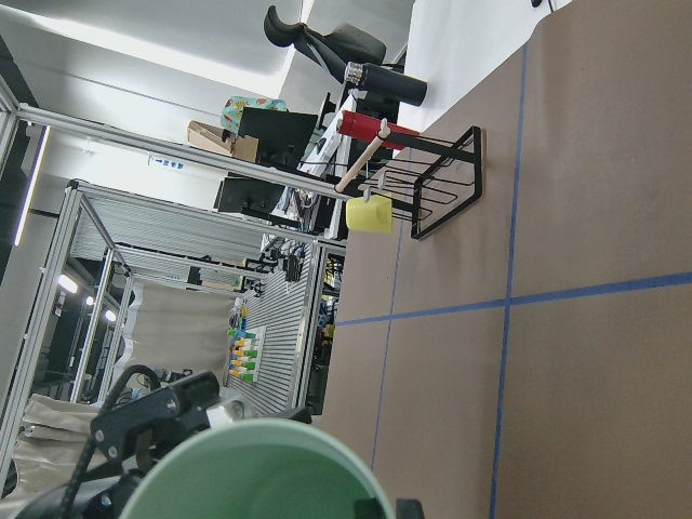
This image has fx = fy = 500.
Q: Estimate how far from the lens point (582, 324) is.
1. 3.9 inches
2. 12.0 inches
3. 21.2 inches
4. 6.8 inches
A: 3
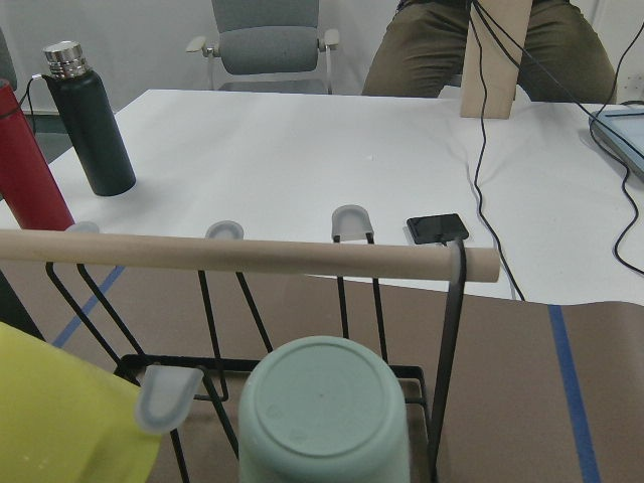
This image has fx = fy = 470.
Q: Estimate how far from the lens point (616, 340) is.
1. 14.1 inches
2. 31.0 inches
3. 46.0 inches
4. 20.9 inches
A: 1
